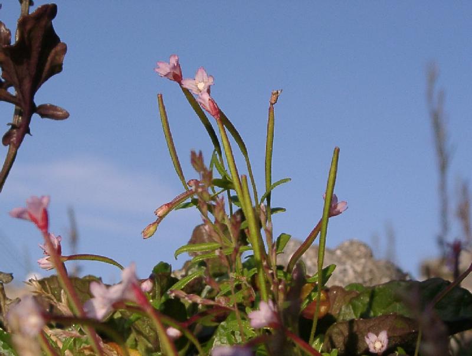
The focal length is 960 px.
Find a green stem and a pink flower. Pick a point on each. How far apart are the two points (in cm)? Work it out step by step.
Green stem: at (323, 234), depth ≈ 37.4 cm
Pink flower: at (111, 294), depth ≈ 28.5 cm
Difference in the image plane ≈ 7.3 cm
Depth difference = 37.4 - 28.5 = 8.9 cm
Total distance = √(difference in the image plane² + depth difference²) = √(7.3² + 8.9²) = 11.5 cm
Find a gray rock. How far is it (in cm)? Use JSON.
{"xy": [347, 264], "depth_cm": 70.9}
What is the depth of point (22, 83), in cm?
45.6
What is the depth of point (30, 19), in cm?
44.7
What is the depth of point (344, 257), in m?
0.730
